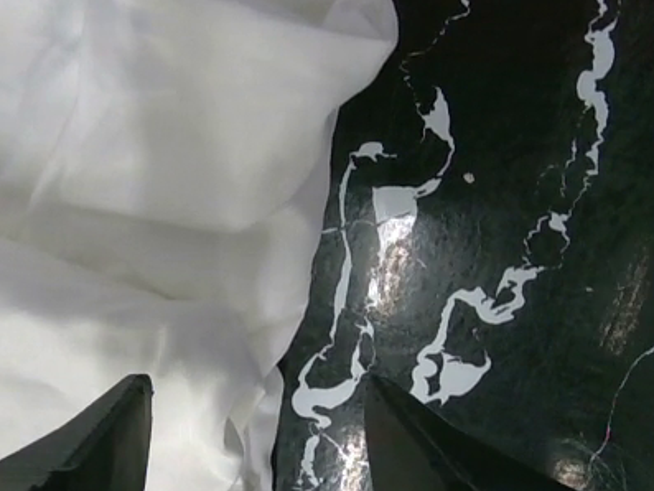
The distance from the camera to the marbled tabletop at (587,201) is 7 inches.
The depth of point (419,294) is 8 inches.
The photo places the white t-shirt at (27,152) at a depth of 7 inches.
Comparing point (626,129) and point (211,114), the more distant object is point (626,129).
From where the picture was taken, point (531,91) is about 7 inches away.
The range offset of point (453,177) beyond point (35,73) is 1 inch.
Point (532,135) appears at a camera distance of 7 inches.
